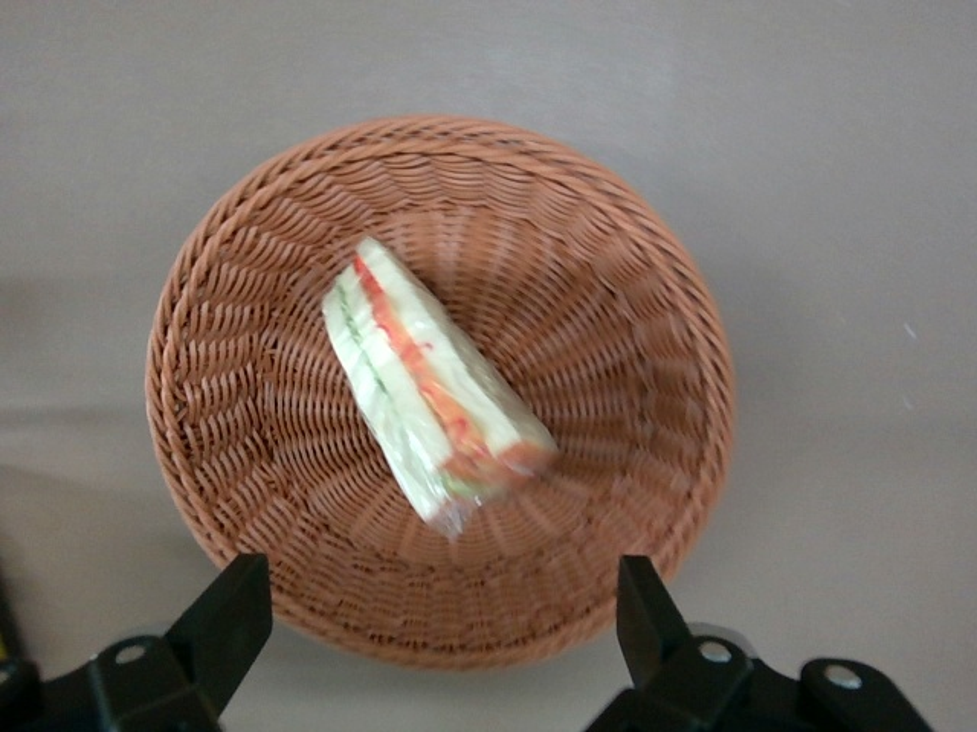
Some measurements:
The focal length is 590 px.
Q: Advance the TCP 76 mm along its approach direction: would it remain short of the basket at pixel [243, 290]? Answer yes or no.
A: yes
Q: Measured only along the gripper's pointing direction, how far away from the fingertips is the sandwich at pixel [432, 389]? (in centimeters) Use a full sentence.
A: The sandwich at pixel [432, 389] lies ahead of the gripper tips, along the gripper axis, by 8 cm.
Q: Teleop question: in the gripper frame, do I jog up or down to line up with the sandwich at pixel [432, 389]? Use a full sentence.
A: In the tool frame, the vertical direction toward the sandwich at pixel [432, 389] is up.
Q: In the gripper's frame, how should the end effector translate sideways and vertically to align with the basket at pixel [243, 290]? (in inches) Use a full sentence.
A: The sideways and vertical offset from the gripper's axis to the basket at pixel [243, 290] is 5 in left and 3 in up.
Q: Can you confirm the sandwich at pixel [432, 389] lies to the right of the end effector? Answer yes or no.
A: no
